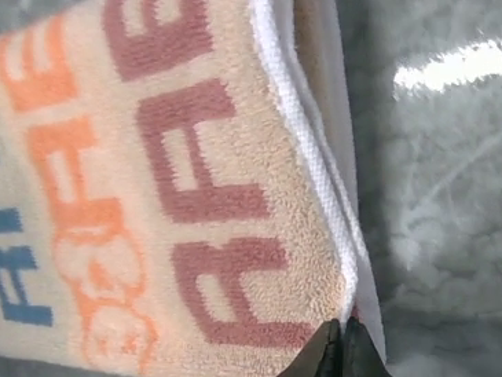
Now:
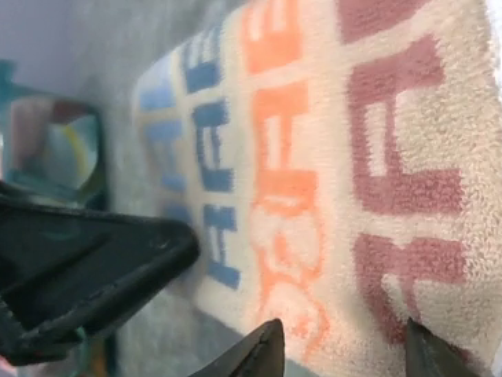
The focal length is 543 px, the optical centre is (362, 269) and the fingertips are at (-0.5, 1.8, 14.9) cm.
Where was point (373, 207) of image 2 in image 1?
[183, 217]
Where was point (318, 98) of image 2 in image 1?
[105, 131]
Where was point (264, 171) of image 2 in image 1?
[59, 205]
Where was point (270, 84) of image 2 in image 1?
[44, 121]
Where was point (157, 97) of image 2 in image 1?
out of view
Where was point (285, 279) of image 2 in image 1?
[107, 303]
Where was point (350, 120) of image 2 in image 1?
[146, 147]
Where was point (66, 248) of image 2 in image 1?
out of view
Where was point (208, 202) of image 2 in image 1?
out of view
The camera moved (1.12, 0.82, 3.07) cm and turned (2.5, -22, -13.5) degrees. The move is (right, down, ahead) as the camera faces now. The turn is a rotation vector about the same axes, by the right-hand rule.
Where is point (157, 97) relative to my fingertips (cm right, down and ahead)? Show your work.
In image 1: out of view, so can't triangulate
Estimated depth ≈ 26.5 cm
Right of the camera = (x - centre x) × depth / focal length = (157 - 362) × 26.5 / 543 = -10.0 cm
Down from the camera = (y - centre y) × depth / focal length = (97 - 269) × 26.5 / 543 = -8.4 cm
Offset = (right, down, depth) - fingertips = (-10.0, -8.4, 26.5) - (-0.5, 1.8, 14.9) = (-9.5, -10.2, 11.6) cm
Between the fingers? no
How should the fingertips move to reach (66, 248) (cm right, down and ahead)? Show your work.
In image 1: out of view, so can't triangulate
Estimated depth ≈ 23.7 cm
Right of the camera ≈ -13.1 cm
Down from the camera ≈ -1.0 cm
Offset = (right, down, depth) - fingertips = (-13.1, -1.0, 23.7) - (-0.5, 1.8, 14.9) = (-12.6, -2.8, 8.8) cm
Between the fingers? no
